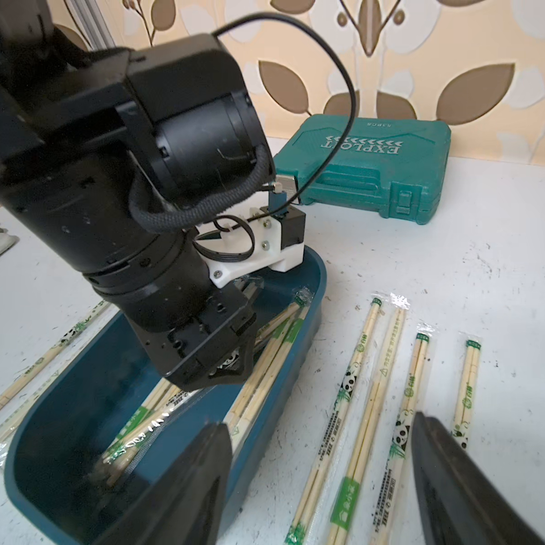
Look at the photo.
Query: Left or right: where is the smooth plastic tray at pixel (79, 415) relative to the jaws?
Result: left
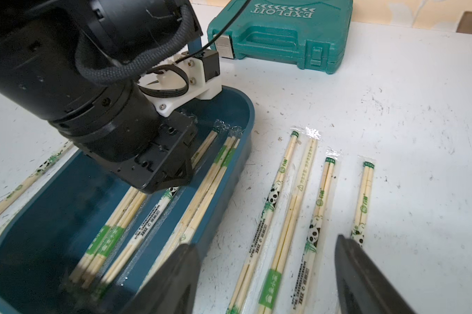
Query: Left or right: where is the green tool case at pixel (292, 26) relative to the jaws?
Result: right
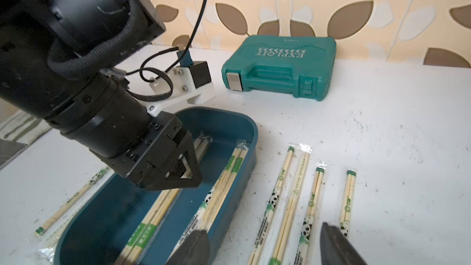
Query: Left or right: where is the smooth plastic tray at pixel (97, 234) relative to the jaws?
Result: left
